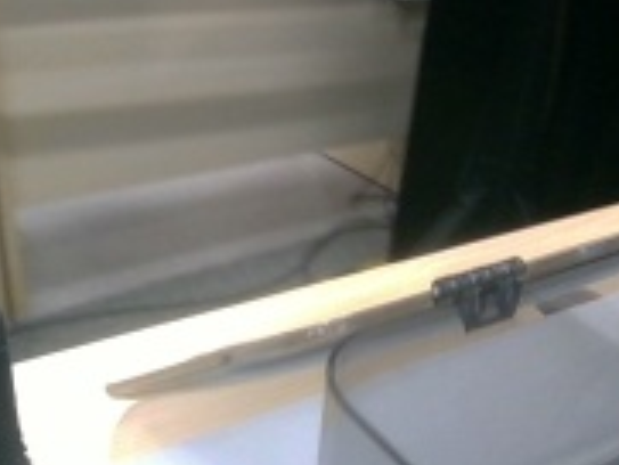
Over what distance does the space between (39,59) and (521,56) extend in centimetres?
85.4

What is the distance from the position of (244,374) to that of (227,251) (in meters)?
1.516

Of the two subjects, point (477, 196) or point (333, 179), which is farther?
point (333, 179)

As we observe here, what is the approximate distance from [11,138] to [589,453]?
1234mm

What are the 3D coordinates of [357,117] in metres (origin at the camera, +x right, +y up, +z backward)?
(0.109, 0.263, -1.753)

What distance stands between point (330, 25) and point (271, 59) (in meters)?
0.150

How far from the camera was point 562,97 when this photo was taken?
142.2 cm

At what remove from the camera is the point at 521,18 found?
1.369 metres

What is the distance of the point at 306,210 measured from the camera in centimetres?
202.5

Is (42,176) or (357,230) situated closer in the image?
(42,176)

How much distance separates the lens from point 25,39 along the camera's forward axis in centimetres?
125.2

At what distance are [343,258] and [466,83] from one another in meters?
0.591

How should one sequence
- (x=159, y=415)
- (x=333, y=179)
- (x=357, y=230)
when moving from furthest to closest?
1. (x=333, y=179)
2. (x=357, y=230)
3. (x=159, y=415)

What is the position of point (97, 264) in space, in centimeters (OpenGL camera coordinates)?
(-48.8, -7.6, -169.4)

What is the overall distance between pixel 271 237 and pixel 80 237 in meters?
0.471

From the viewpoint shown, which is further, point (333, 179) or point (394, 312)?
point (333, 179)

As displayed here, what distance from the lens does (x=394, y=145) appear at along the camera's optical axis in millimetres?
1864

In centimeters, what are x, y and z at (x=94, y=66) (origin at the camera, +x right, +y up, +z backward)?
(-38.5, 29.4, -133.9)

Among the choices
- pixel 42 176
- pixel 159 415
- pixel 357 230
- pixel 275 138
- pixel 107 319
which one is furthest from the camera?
pixel 357 230

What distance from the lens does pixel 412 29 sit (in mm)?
1723

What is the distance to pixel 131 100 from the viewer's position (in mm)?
1409

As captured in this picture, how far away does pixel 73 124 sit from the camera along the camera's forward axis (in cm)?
136.4

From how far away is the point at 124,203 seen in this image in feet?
6.397
